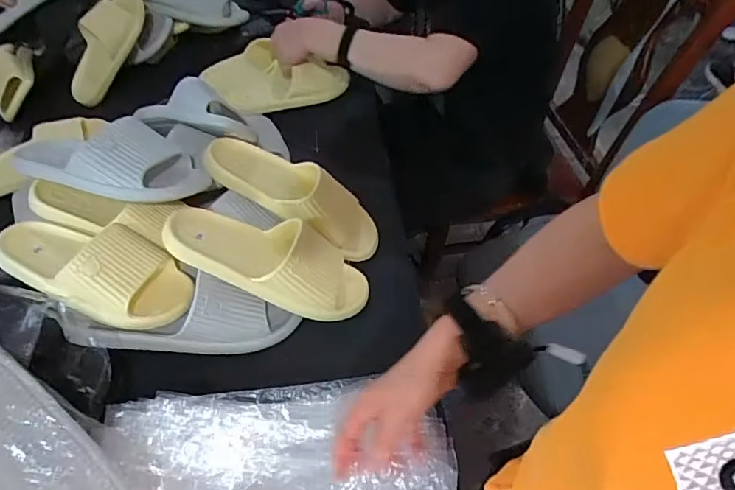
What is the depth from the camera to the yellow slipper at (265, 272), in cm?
62.1
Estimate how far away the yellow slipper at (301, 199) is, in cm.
70.7
